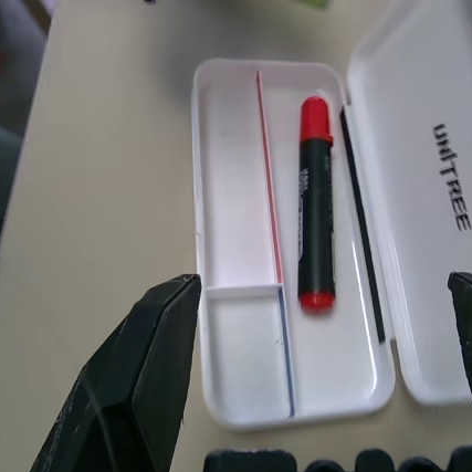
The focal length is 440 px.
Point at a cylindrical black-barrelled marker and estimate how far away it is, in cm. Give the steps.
Pixel: (317, 211)
Edge pixels: (300, 205), (332, 205)
Size in the image = 332 - 300 = 32 px
Actual size ≈ 1.7 cm
Distance from the camera = focal length · actual size / size in the image = 440 · 1.7 / 32 = 23.4 cm
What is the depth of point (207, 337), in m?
0.21
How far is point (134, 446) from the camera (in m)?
0.09
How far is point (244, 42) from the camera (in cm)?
27.7
